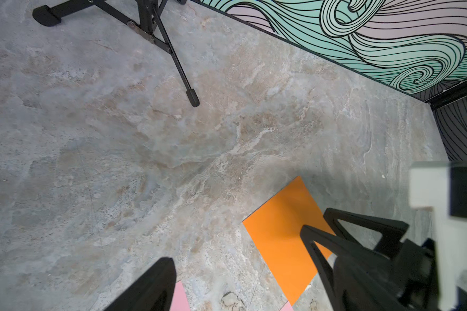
**Does the TCP fall short of the orange paper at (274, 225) after 20 cm along its heading?**
no

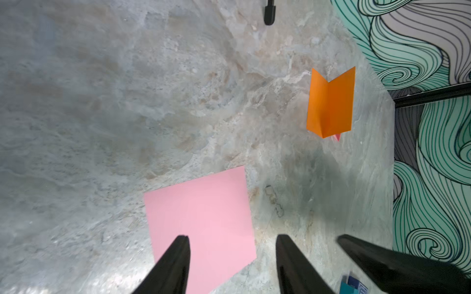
**Does the TCP fall short of the orange paper at (331, 96) after 60 cm along its heading?**
no

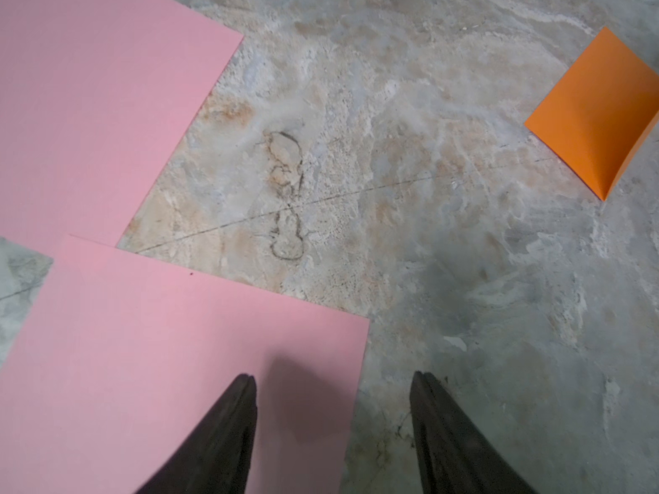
**Does the TCP fall short of the pink paper at (66, 81) after 10 cm along its heading?**
no

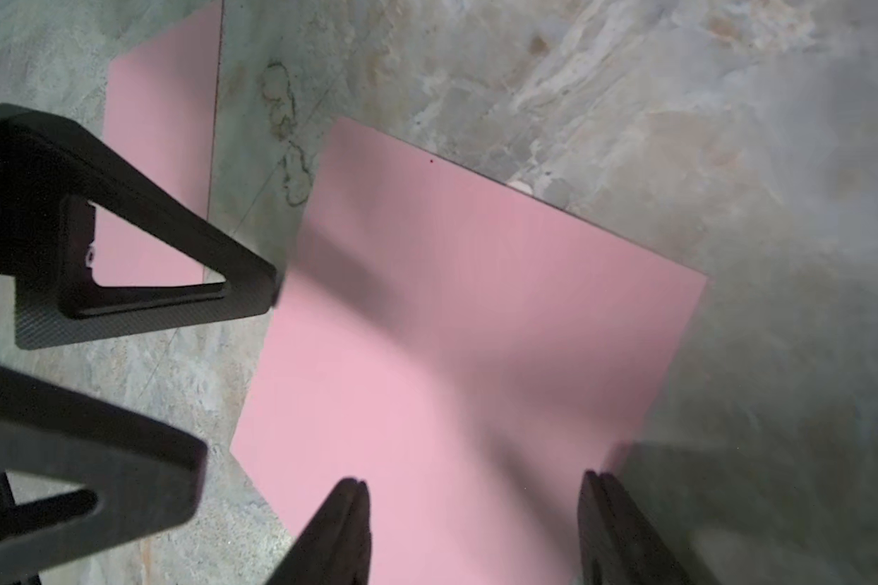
**Does the TCP fall short of the pink paper at (476, 331) after 5 cm along its heading?**
no

